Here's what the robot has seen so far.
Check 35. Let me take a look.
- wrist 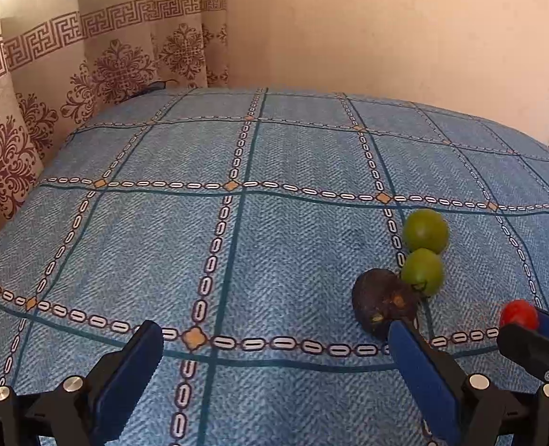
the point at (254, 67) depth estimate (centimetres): 98.2
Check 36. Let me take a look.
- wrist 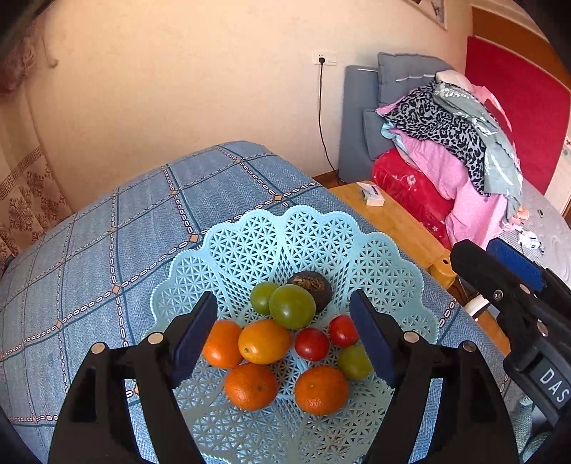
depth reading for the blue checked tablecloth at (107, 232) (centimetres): 28.2
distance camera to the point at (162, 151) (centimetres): 89.3
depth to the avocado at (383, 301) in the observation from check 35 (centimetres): 13.9
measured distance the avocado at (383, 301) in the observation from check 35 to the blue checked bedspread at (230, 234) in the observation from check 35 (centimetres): 10.9
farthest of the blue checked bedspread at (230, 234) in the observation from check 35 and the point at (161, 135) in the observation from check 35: point at (161, 135) in the observation from check 35
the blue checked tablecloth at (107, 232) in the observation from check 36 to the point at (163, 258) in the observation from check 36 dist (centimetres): 15.9
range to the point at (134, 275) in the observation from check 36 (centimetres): 22.8
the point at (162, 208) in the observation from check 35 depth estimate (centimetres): 21.8
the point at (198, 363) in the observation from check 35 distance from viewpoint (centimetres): 13.4
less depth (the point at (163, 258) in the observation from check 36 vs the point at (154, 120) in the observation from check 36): point at (163, 258) in the observation from check 36
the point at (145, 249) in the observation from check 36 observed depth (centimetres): 25.3
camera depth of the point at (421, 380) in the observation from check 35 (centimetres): 7.7
